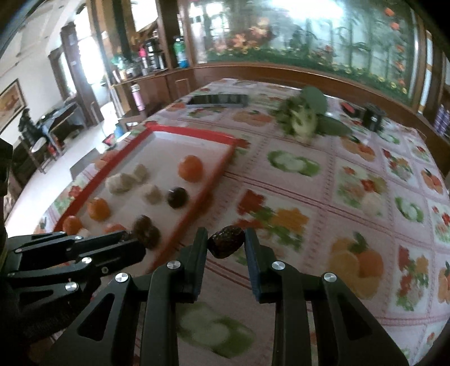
Can you estimate how wide the orange fruit at 189,167 actually is? Use centimetres.
About 3.3 cm.

which is deeper the tray at 158,147 or the dark round fruit at 227,240
The tray.

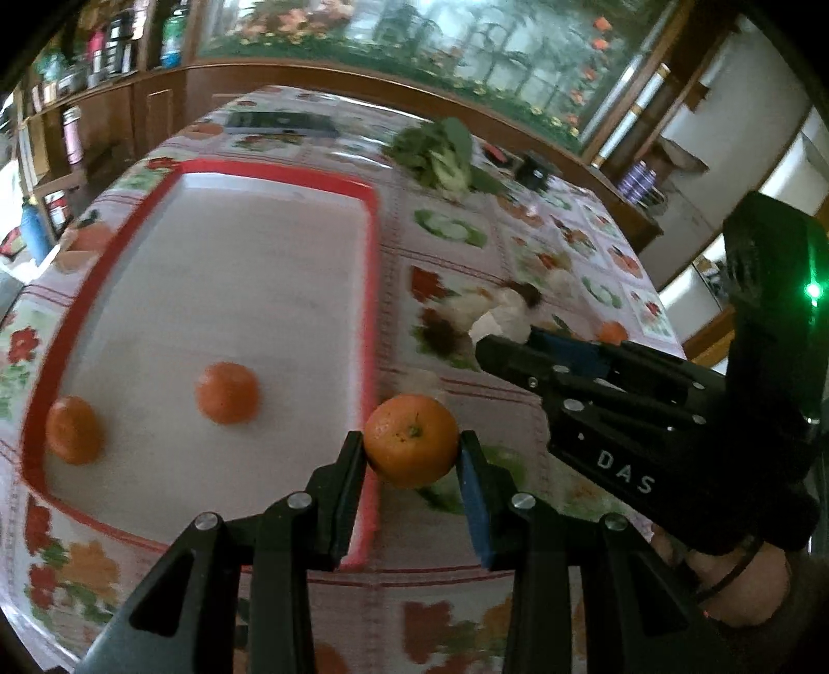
Can you estimate how wide the orange at 410,436 actually is? Use centimetres.
About 3.2 cm.

which is deeper the red-rimmed white tray or the orange at 410,436
The red-rimmed white tray.

